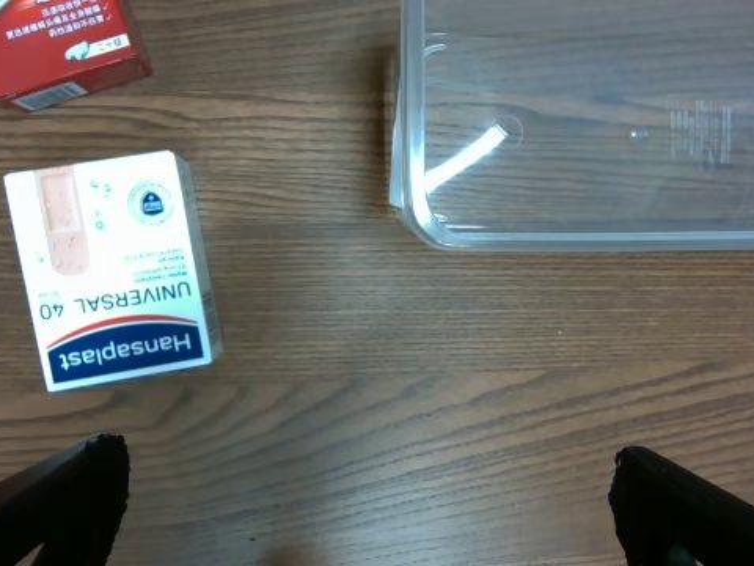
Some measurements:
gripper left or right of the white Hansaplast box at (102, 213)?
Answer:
Right.
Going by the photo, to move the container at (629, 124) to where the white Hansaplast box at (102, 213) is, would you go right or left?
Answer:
Left.
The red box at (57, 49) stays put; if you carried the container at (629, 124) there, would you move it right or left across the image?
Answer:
Left.
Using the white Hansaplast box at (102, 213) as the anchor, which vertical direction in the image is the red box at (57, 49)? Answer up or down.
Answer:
Up.
